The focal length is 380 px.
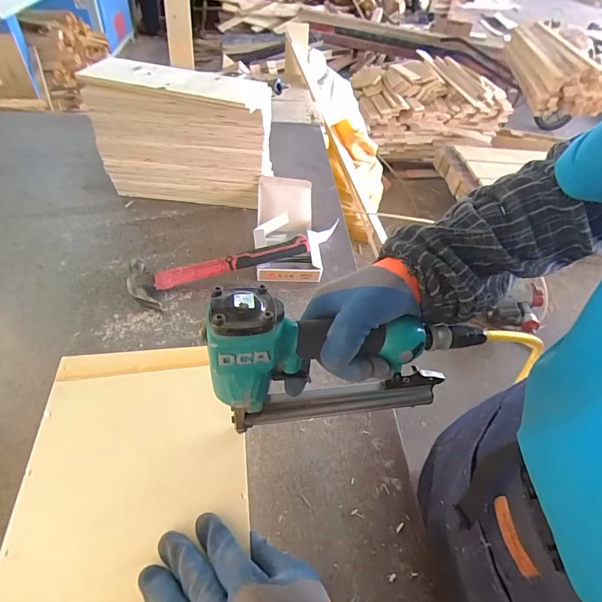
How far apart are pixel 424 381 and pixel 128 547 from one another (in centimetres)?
31.5

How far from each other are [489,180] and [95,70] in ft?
6.851

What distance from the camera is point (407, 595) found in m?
0.423

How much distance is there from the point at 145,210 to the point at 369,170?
1221 millimetres

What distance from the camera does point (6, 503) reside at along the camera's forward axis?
44.2cm

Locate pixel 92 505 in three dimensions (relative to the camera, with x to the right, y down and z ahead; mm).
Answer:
(-189, 186, 342)

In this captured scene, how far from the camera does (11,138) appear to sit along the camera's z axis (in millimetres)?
958

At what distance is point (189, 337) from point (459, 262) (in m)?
0.438

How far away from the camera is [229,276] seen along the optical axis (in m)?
0.709

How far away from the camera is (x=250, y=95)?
31.12 inches

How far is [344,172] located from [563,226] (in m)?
1.425

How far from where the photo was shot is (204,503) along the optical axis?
34.8 cm

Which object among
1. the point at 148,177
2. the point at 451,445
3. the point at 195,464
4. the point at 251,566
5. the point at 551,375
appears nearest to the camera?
the point at 251,566

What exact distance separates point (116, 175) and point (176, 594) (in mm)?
818

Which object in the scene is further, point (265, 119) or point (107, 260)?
point (265, 119)

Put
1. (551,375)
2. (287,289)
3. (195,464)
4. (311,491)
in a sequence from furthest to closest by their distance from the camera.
(287,289)
(311,491)
(195,464)
(551,375)

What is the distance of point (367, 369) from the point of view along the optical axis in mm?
331

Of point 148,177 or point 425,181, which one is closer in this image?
point 148,177

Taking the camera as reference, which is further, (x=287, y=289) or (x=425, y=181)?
(x=425, y=181)

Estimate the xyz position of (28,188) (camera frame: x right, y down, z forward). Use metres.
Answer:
(-0.628, -0.260, 0.869)

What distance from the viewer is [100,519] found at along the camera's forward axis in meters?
0.336

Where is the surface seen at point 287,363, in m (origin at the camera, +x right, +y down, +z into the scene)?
(-0.012, 0.056, 0.339)

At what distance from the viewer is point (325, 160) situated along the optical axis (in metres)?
1.055
